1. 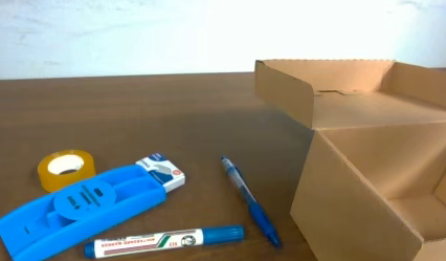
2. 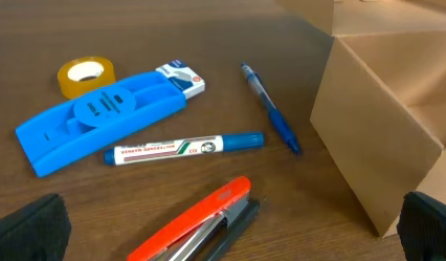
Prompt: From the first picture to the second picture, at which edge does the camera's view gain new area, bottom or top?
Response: bottom

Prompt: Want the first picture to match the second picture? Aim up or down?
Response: down

